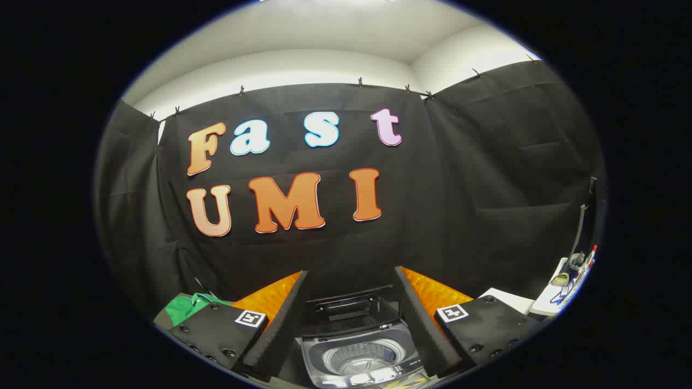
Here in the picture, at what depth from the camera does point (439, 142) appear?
1090 mm

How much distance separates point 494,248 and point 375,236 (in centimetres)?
80.1

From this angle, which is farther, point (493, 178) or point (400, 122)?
point (400, 122)

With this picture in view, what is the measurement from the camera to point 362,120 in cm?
103.1

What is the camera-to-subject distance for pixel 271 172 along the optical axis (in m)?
0.920

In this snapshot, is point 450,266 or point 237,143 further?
point 450,266

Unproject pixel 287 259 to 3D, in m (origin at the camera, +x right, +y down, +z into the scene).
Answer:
(-0.338, 0.420, 0.918)

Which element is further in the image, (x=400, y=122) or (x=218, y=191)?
(x=400, y=122)

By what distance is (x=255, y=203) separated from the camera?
0.895m

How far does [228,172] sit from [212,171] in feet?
0.422

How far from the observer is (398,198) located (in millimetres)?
1043

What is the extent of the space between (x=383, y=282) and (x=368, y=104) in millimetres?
1352

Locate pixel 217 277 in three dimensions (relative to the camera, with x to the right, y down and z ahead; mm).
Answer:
(-895, 639, 857)

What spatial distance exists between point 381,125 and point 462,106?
25.35 inches

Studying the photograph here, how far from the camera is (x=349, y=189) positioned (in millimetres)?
993

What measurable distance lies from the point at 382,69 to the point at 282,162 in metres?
1.301

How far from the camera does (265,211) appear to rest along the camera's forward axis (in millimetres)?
905

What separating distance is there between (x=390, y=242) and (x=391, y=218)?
0.560 feet

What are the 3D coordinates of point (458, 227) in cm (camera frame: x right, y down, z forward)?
(73.9, 23.8, 98.5)

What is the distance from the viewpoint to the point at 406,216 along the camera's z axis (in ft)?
3.433

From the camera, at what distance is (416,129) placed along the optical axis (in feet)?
3.616
